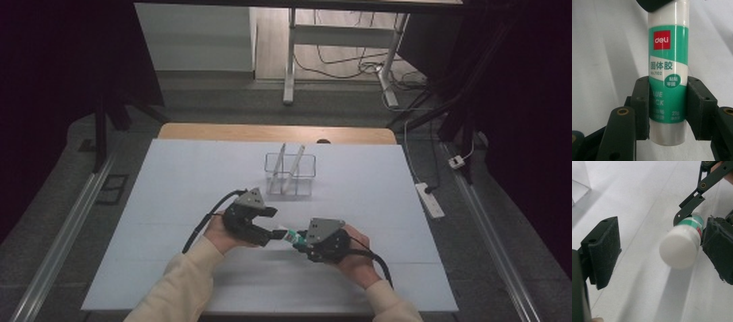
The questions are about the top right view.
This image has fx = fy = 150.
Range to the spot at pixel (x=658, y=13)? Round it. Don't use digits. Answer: three inches
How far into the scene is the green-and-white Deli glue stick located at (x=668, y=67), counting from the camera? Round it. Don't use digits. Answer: three inches
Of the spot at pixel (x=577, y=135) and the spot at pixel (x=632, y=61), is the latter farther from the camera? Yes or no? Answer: yes
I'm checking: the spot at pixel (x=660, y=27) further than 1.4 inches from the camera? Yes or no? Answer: yes
